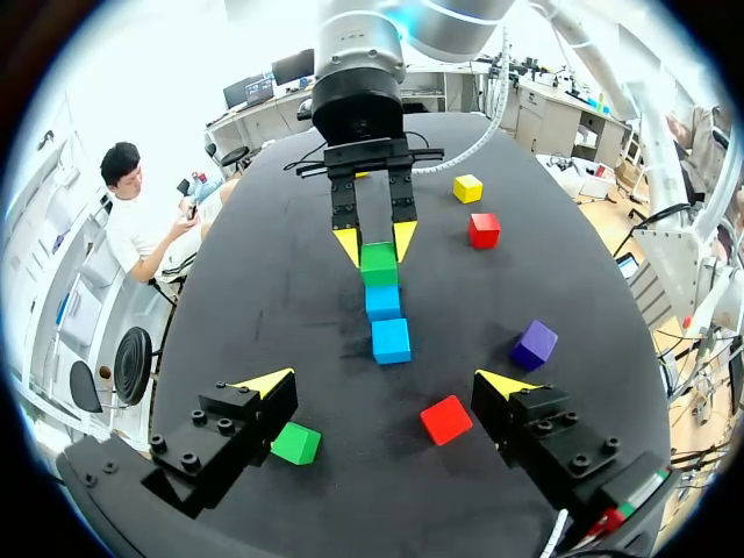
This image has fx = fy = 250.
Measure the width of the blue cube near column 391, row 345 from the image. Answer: roughly 0.030 m
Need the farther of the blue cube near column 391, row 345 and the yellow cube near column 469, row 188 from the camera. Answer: It would be the yellow cube.
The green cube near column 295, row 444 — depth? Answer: About 0.154 m from the camera.
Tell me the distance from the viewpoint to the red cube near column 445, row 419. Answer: Roughly 0.156 m from the viewpoint.
